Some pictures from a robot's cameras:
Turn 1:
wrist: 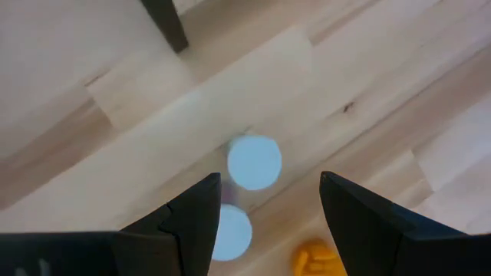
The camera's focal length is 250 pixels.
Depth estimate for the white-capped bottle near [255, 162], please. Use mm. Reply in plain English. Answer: 115 mm from the camera.
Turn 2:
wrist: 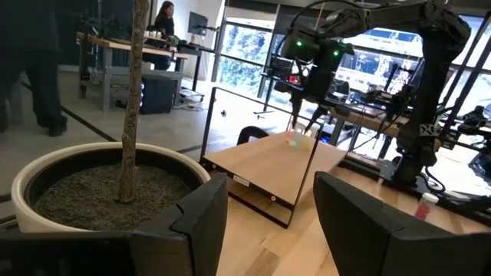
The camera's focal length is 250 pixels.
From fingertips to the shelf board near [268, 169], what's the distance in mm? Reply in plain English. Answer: The gap is 388 mm.
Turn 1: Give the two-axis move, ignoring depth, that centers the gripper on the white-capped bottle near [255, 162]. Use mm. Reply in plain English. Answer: That's 7 mm left and 7 mm up.
